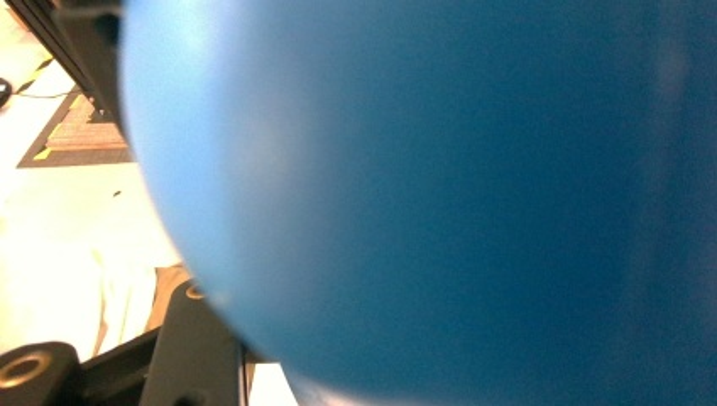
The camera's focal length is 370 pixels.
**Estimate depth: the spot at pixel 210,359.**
~6.8 centimetres

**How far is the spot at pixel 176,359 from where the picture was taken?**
~6.8 centimetres

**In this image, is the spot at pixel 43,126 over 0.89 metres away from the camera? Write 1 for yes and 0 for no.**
1

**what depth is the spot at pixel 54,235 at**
~110.4 centimetres

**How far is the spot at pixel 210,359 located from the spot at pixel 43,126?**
~187.5 centimetres

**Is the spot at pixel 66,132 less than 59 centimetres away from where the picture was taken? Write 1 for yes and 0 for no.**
0

